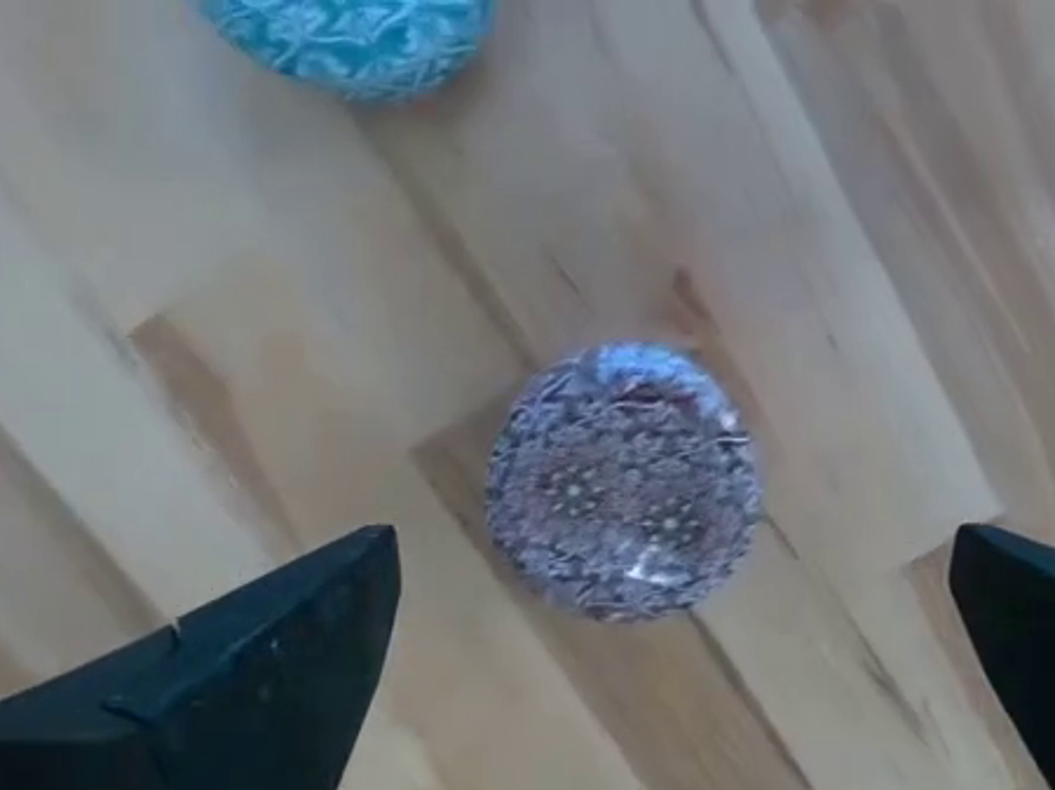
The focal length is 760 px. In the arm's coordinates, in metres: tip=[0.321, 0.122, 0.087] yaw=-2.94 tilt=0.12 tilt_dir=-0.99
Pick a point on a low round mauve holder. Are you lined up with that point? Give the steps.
Low round mauve holder: at (624, 479)
Going straight down, the gripper lands at: (680, 448)
Offset right in the image ≈ -0.012 m
Offset up in the image ≈ -0.007 m
Image right, in the arm's axes = (cos(yaw), sin(yaw)) = (cos(-2.94), sin(-2.94)) = (-0.980, -0.200)
Image up, in the arm's axes = (-sin(yaw), cos(yaw)) = (0.200, -0.980)
Move = offset right * image right + offset up * image up = -0.012 * (-0.980, -0.200) + (-0.007) * (0.200, -0.980) = (0.010, 0.009) m
New position = tip + move = (0.321, 0.122) + (0.010, 0.009) = (0.331, 0.131) m
Length of the move = sqrt(0.010^2 + 0.009^2) = 0.013 m
Lined up (within 0.02 m)? 0.013 < 0.02, so yes
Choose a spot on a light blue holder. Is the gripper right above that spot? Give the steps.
Light blue holder: at (355, 43)
Going straight down, the gripper lands at: (680, 448)
Offset right in the image ≈ -0.062 m
Offset up in the image ≈ 0.080 m
Image right, in the arm's axes = (cos(yaw), sin(yaw)) = (cos(-2.94), sin(-2.94)) = (-0.980, -0.200)
Image up, in the arm's axes = (-sin(yaw), cos(yaw)) = (0.200, -0.980)
Move = offset right * image right + offset up * image up = -0.062 * (-0.980, -0.200) + 0.080 * (0.200, -0.980) = (0.077, -0.066) m
New position = tip + move = (0.321, 0.122) + (0.077, -0.066) = (0.398, 0.056) m
Length of the move = sqrt(0.077^2 + (-0.066)^2) = 0.101 m
Lined up (within 0.02 m)? 0.101 >= 0.02, so no
